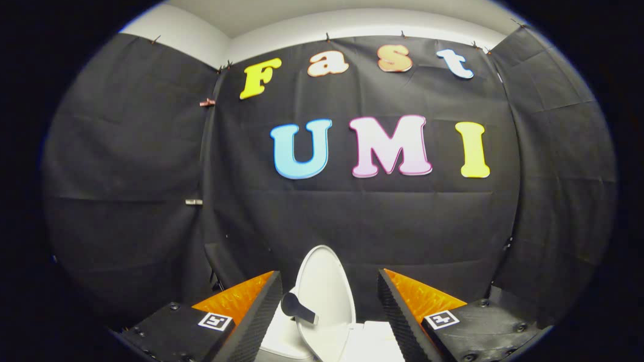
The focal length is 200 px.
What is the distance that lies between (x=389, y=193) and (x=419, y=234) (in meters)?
0.249

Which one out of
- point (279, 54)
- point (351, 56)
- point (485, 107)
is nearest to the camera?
point (485, 107)

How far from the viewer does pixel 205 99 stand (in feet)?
3.823

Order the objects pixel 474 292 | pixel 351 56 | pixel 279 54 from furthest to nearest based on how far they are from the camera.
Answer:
1. pixel 279 54
2. pixel 351 56
3. pixel 474 292

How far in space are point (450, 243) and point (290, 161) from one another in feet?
2.852

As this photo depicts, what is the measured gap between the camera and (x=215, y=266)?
3.085ft

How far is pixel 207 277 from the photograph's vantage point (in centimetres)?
93.3

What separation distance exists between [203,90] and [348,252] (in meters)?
1.550

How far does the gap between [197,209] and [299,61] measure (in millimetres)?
1238

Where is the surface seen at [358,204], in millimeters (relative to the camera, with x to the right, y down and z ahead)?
(158, 118, 842)

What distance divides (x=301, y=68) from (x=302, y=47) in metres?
0.280

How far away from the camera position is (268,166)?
3.238 feet

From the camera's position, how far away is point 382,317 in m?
0.739

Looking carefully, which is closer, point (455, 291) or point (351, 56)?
point (455, 291)

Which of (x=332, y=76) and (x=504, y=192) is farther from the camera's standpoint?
(x=332, y=76)

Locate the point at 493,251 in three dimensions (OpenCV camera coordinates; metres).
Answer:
(0.835, 0.382, 0.643)

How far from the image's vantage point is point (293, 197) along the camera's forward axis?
0.927m

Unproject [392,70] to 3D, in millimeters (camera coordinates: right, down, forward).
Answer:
(380, -720, 901)

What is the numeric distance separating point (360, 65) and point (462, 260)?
128.2cm

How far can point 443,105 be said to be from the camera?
798 millimetres

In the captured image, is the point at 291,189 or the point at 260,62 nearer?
the point at 291,189

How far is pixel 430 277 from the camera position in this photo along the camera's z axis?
2.323 ft

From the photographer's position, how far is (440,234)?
0.727 meters
